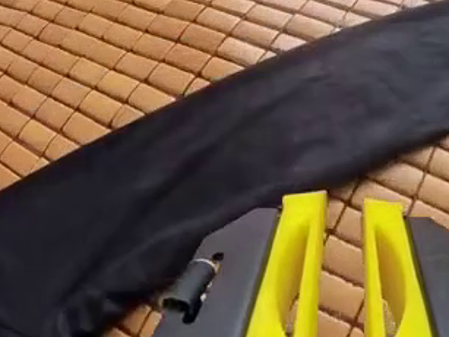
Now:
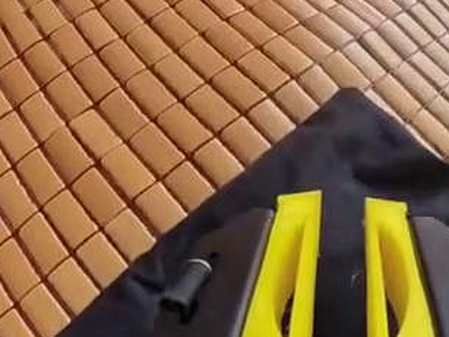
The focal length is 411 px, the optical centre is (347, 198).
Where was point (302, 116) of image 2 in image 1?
out of view
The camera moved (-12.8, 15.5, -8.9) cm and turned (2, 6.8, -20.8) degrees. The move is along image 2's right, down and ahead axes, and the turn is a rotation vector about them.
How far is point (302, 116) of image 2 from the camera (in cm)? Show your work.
Match in image 1: out of view, so can't triangulate
Depth by eye: about 27.0 cm
